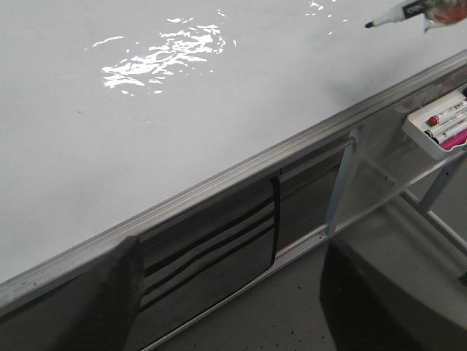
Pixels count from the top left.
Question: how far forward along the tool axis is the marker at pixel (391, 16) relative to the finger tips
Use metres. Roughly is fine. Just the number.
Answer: 0.21

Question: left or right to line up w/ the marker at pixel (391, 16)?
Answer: right

